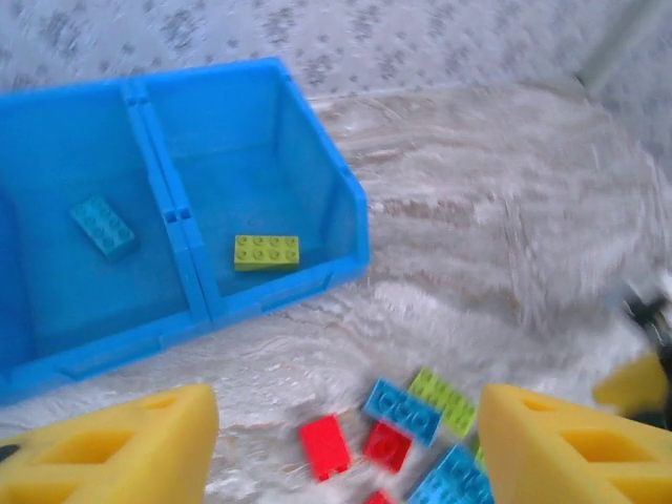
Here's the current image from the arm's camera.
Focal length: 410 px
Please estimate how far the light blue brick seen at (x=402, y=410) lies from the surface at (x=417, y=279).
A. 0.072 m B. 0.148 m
B
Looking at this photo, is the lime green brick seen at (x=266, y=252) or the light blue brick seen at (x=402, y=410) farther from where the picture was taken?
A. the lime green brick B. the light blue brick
A
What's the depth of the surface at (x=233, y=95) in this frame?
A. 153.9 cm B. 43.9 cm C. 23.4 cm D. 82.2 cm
B
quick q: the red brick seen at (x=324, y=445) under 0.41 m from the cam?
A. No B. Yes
B
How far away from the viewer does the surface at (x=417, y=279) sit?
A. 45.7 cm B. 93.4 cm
A
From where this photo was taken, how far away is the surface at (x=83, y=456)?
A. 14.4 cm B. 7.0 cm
B
